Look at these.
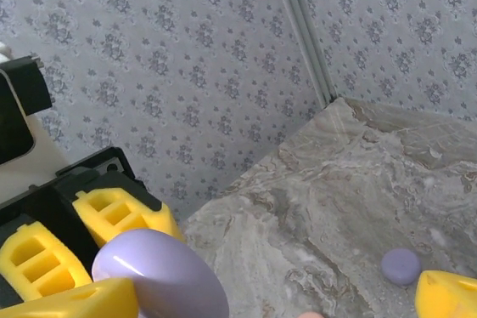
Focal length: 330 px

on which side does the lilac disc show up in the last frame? Right.
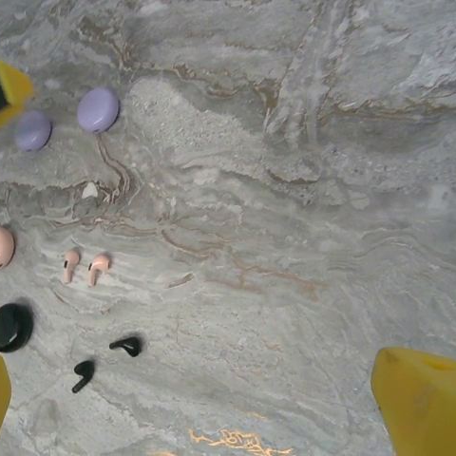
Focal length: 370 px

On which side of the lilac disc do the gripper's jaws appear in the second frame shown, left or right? Right.
